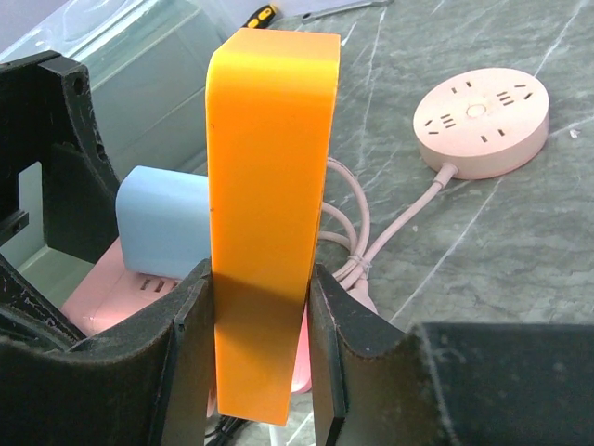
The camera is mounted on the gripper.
> i need the depth for the tall orange block plug at column 272, row 186
A rough figure will do.
106mm.
> How much more remote from the camera is the spot at column 577, row 72 than the spot at column 303, row 149? A rough figure will do.
247mm.
> Can you estimate how far the tall orange block plug at column 272, row 186 is from the spot at column 30, row 336? A rough figure will do.
115mm.
> Please determine how far apart the spot at column 358, row 330 and the spot at column 449, row 196 are. A rough figure will do.
271mm.
